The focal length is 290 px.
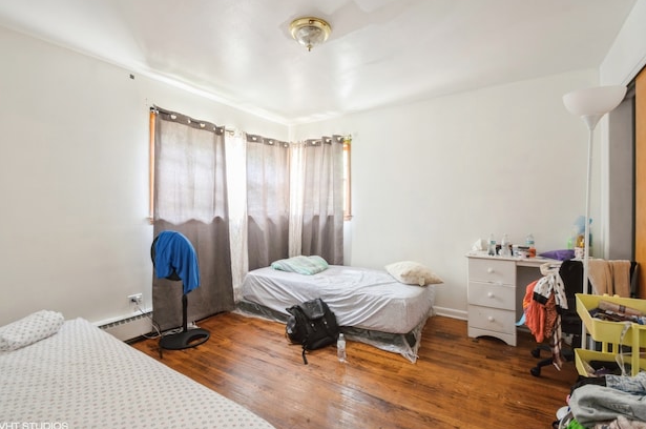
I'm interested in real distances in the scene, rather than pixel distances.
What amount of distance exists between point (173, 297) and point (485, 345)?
3150 millimetres

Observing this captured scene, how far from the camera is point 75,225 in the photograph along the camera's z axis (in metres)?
2.47

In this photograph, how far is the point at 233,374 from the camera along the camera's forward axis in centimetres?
232

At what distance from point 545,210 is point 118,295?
4.28 m

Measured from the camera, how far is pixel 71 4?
1864mm

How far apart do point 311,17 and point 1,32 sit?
7.43 feet

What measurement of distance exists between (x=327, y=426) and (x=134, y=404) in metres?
1.08

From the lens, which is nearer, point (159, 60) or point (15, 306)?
point (15, 306)

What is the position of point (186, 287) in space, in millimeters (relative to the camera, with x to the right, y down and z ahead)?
(-1284, 684, 2747)

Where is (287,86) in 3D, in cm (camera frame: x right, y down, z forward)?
(-40, -141, 322)

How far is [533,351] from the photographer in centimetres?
260

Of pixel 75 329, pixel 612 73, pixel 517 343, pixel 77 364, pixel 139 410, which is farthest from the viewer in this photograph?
pixel 517 343

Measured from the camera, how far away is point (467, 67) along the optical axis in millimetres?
2796

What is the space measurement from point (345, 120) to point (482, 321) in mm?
3010

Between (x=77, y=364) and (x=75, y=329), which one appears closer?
(x=77, y=364)

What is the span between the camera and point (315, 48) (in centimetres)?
244

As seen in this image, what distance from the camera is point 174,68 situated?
2797 mm

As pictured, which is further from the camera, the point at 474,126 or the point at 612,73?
the point at 474,126

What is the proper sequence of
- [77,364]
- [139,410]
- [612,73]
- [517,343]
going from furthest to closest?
[517,343], [612,73], [77,364], [139,410]

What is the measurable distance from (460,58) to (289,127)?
2790mm

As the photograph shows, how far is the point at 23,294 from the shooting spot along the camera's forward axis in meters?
2.21

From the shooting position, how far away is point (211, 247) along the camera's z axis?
344 centimetres

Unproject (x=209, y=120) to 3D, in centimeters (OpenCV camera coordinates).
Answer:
(-138, -115, 354)
